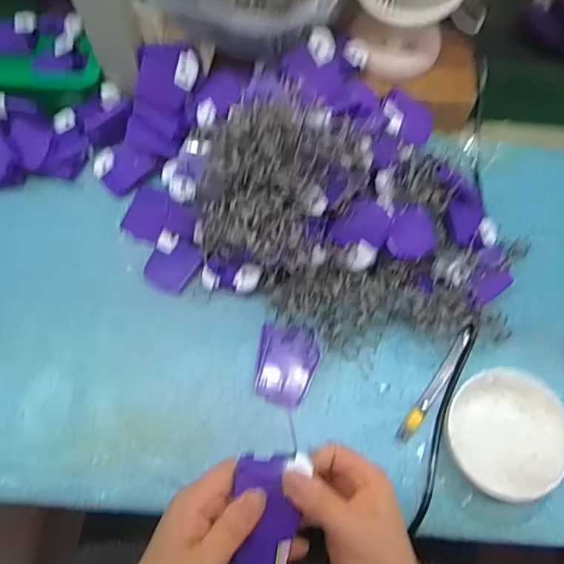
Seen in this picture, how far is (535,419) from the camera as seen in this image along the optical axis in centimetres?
46.9

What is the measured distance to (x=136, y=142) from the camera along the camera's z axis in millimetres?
563

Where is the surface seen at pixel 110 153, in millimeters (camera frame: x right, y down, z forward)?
(-187, -141, 577)

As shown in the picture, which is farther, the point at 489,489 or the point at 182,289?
the point at 182,289

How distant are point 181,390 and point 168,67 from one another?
0.314m

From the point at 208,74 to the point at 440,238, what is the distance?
296mm

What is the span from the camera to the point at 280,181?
1.536 ft

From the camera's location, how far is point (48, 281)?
0.545 metres

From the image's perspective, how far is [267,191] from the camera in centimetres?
46.9

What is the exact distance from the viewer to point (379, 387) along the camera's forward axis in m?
0.502

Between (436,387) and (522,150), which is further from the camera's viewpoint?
(522,150)

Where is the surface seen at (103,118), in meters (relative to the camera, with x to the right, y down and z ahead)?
(-0.190, -0.174, 0.563)

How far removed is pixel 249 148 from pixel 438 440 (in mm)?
311

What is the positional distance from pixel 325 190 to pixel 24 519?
3.045 feet

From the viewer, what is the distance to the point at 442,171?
1.692ft

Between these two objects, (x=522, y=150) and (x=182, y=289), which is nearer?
(x=182, y=289)

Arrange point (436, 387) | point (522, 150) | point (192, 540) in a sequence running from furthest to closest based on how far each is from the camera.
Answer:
1. point (522, 150)
2. point (436, 387)
3. point (192, 540)

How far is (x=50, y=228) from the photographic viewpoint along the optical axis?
569 millimetres

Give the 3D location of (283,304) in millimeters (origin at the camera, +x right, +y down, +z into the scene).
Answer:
(2, 22, 511)

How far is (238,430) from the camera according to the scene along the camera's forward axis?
49.2cm

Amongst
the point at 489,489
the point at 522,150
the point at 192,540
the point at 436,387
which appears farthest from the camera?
the point at 522,150

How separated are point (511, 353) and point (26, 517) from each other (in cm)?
96.4

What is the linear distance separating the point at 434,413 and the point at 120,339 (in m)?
0.305
